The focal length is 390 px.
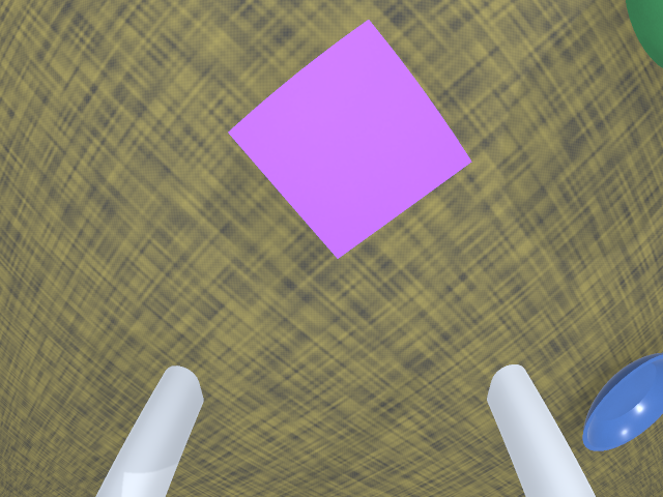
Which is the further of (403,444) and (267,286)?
(403,444)

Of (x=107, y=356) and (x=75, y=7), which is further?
(x=107, y=356)

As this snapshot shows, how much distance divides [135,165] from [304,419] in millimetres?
134

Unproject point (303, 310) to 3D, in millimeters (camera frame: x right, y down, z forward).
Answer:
(-11, 24, 147)

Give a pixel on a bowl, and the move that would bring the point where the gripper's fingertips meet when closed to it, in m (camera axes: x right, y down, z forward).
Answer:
(633,401), offset (0.178, 0.049, 0.060)

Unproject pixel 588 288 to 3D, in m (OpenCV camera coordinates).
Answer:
(0.113, 0.018, 0.143)

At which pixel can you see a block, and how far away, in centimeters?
[351, 140], 8.3 centimeters

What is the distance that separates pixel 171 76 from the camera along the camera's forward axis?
0.11 metres

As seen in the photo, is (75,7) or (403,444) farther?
(403,444)

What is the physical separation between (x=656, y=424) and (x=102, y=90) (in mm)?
376

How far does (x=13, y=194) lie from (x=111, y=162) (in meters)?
0.06

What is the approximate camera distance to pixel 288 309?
14.7cm

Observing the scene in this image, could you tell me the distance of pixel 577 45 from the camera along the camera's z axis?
10.4 centimetres

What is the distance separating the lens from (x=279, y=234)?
0.14 m

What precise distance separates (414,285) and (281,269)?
50 mm

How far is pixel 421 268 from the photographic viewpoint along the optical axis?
139 mm

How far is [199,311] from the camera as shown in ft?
0.48

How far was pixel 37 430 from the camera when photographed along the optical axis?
0.631 ft

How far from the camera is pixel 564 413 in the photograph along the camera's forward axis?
0.17 m
